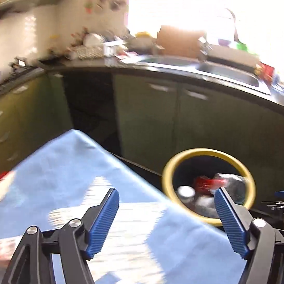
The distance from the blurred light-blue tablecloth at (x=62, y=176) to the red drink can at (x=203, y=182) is 37.7 cm.
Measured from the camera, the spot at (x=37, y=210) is 25.5 cm away.
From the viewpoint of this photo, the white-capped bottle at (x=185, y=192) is 40.0 cm away.
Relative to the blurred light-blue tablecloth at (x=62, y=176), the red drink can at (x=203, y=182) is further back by 11.2 cm.
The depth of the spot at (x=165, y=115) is 81.6 cm.
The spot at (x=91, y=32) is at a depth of 135.4 cm.
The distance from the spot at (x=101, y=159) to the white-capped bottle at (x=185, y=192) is 23.3 cm.
